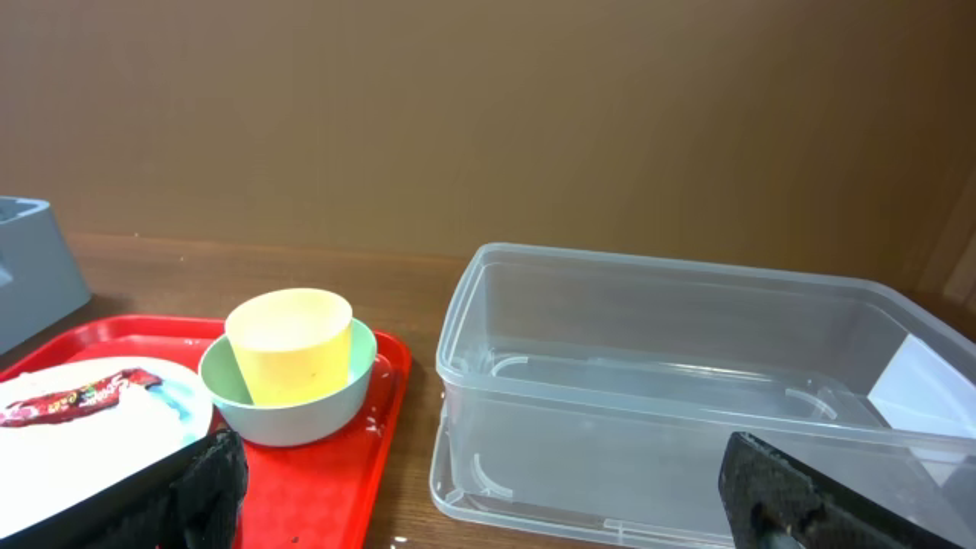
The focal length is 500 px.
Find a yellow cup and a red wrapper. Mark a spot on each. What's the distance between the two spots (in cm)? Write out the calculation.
Yellow cup: at (290, 327), depth ≈ 31.8 cm
Red wrapper: at (58, 406), depth ≈ 31.8 cm
Difference across the image ≈ 15.9 cm
Depth difference = 31.8 − 31.8 = 0.0 cm
Straight-line distance = √(difference across the image² + depth difference²) = √(15.9² + 0.0²) = 15.9 cm
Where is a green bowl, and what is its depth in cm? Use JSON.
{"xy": [296, 424], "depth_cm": 31.0}
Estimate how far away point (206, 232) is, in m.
0.639
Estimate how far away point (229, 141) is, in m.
0.582
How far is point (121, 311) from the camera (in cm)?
47.9
